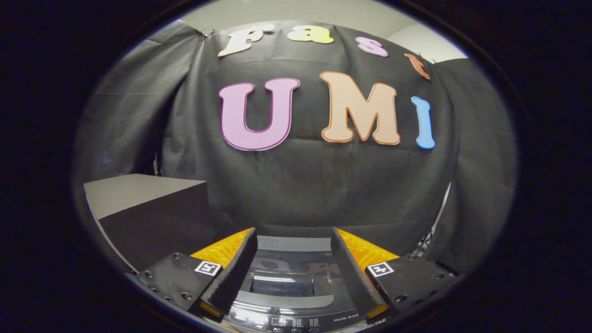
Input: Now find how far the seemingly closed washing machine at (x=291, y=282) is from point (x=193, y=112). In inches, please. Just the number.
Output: 29.3
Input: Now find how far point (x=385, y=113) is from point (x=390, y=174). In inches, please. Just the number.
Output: 10.6
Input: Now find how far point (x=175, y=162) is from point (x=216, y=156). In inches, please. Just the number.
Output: 8.3
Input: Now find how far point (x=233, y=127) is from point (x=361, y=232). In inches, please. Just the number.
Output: 27.0
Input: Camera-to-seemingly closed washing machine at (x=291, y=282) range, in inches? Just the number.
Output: 10.0
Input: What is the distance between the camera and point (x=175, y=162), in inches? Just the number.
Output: 18.9
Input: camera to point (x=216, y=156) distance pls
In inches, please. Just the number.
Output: 20.4
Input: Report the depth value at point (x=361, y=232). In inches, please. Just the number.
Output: 21.8
